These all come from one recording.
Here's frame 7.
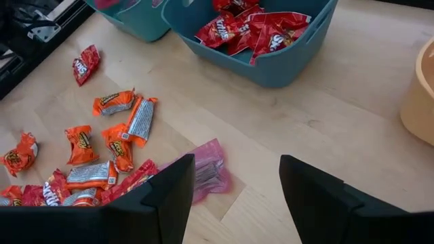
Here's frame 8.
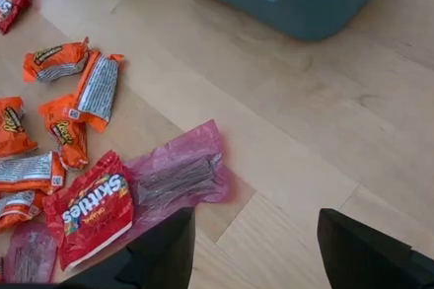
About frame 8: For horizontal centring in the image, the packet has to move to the right.
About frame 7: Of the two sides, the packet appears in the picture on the left.
